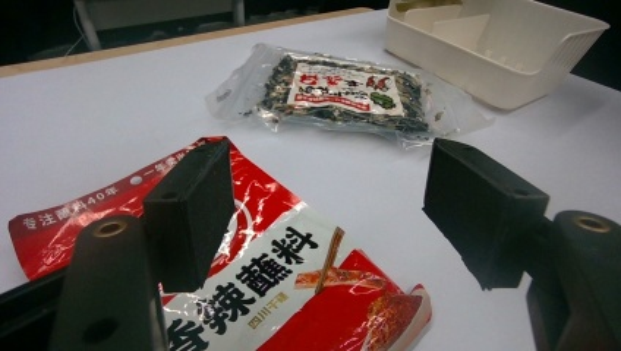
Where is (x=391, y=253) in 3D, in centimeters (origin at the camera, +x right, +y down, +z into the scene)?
(5.6, 5.4, 21.9)

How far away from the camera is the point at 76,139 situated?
10.67 inches

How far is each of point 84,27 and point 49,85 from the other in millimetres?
1373

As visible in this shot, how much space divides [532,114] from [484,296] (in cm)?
28.4

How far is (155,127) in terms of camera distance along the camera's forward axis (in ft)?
0.966

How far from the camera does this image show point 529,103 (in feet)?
1.288

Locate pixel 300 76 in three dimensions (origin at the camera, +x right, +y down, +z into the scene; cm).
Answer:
(-1.1, -11.4, 36.4)

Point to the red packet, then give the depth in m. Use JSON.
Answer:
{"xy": [293, 285], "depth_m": 0.185}

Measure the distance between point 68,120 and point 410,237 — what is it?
316mm

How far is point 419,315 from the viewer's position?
0.174 meters

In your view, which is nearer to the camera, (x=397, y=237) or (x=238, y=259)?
(x=238, y=259)

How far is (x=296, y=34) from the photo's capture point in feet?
1.646

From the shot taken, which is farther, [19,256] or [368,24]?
[368,24]

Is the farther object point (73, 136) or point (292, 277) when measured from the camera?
point (73, 136)

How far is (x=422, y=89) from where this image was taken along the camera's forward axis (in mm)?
376

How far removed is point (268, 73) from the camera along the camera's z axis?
36.2 centimetres

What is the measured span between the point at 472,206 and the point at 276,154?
0.701 feet

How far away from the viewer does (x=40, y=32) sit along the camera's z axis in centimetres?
165.0
